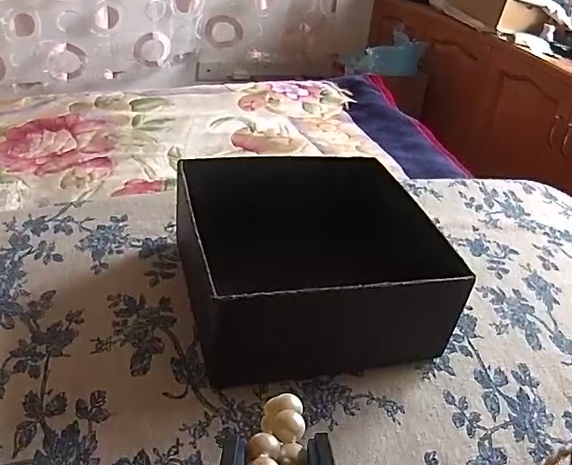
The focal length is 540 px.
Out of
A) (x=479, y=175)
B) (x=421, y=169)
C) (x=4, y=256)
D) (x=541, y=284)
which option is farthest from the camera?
(x=479, y=175)

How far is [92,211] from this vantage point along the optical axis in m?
0.356

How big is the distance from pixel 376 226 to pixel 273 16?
195.7 centimetres

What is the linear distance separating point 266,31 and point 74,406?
6.859ft

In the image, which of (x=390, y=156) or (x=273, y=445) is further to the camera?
(x=390, y=156)

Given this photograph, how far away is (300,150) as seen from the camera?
116.2cm

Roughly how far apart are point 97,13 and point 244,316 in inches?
77.58

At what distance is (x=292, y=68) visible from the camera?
2227mm

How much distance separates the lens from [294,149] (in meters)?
1.168

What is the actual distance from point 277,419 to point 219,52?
215.3 cm

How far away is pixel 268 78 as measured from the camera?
7.249ft

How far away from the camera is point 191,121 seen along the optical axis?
1.239 metres

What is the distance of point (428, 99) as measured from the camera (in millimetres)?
1996

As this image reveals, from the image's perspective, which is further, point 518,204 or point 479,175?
point 479,175

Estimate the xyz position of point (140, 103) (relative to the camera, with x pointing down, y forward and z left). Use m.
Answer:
(-0.326, 1.272, 0.354)

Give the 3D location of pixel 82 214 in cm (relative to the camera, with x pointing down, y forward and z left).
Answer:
(-1.5, 35.2, 13.9)

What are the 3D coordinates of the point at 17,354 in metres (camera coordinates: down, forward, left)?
(0.058, 0.244, 0.137)

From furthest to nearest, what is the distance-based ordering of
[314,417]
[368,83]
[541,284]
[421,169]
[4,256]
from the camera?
[368,83] → [421,169] → [541,284] → [4,256] → [314,417]

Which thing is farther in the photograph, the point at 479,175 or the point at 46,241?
the point at 479,175

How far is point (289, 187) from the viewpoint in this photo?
1.102 feet

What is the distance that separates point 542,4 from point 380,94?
0.750m

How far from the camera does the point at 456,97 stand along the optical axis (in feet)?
6.063

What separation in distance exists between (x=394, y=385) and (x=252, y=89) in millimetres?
1253
